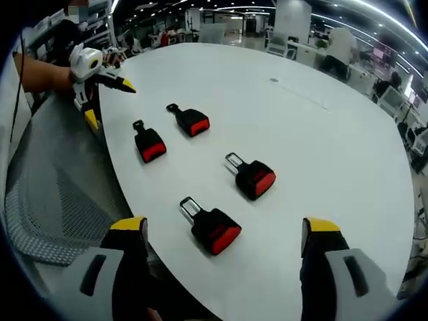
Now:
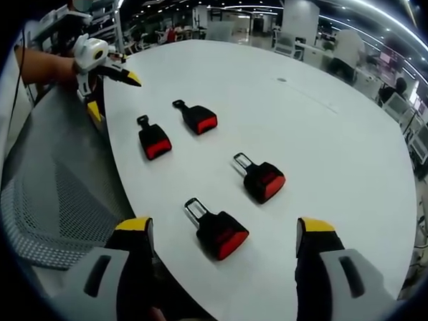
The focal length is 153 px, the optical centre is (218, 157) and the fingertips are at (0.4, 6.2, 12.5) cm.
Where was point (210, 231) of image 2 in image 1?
[204, 228]
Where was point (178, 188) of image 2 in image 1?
[174, 188]
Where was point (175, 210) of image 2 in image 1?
[170, 208]
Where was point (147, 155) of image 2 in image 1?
[143, 158]
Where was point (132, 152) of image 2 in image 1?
[129, 156]
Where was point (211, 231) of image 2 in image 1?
[205, 228]
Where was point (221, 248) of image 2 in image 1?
[215, 243]
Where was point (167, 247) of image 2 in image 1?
[164, 244]
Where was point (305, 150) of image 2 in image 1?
[295, 147]
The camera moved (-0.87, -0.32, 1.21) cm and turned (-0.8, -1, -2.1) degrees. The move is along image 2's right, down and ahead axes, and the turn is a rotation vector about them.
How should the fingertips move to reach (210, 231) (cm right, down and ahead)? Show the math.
In image 1: (204, 228)
Lens distortion: small
Corrected for the turn = (204, 228) rotated by (0.8, 1, 2.1) degrees = (204, 225)
Parallax in x = 204 - 210 = -6 px, too small to triangulate
Estimated depth ≈ 16.9 cm
Right of the camera ≈ -0.9 cm
Down from the camera ≈ 8.9 cm
From the fingertips = (right, down, depth) - fingertips = (-0.9, 8.9, 16.9) - (0.4, 6.2, 12.5) = (-1.3, 2.7, 4.4) cm
Would the fingertips close on that exact spot? no
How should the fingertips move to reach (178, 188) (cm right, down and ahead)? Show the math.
In image 1: (174, 188)
Lens distortion: small
Corrected for the turn = (174, 188) rotated by (0.8, 1, 2.1) degrees = (176, 184)
Parallax in y = 184 - 188 = -4 px, too small to triangulate
Estimated depth ≈ 23.0 cm
Right of the camera = (x - centre x) * depth / focal length = (178 - 218) * 23.0 / 153 = -6.0 cm
Down from the camera = (y - centre y) * depth / focal length = (188 - 157) * 23.0 / 153 = 4.7 cm
From the fingertips = (right, down, depth) - fingertips = (-6.0, 4.7, 23.0) - (0.4, 6.2, 12.5) = (-6.4, -1.5, 10.5) cm
Would the fingertips close on that exact spot? no
